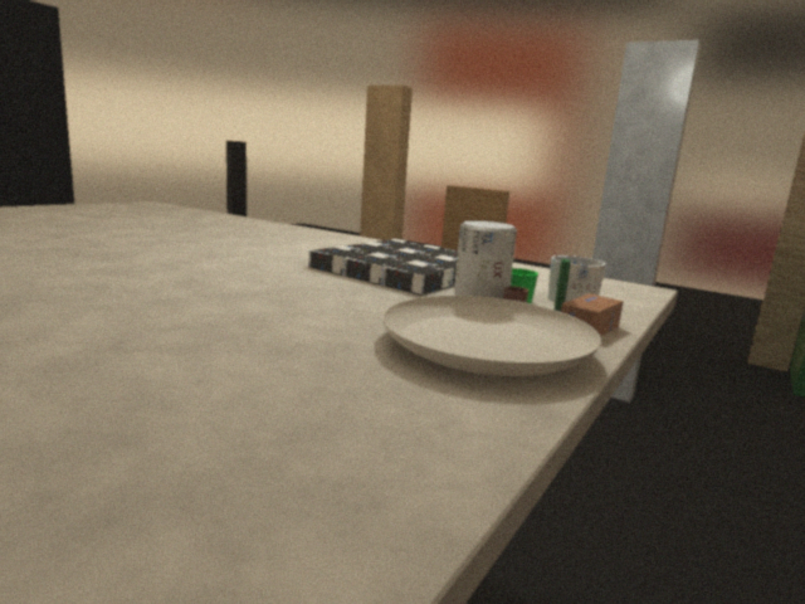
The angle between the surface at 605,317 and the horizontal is 89°.
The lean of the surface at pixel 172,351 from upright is 90°.
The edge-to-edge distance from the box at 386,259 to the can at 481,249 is 4.4 centimetres.
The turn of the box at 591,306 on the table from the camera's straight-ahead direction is 39°.
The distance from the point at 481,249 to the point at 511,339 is 14.8 centimetres.
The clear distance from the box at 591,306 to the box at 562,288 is 0.7 centimetres.
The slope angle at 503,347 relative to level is 0°.
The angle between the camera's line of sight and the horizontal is 15°.
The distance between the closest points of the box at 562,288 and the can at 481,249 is 6.3 centimetres.
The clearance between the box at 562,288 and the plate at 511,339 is 3.0 centimetres.
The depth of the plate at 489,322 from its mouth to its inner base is 2.1 centimetres.
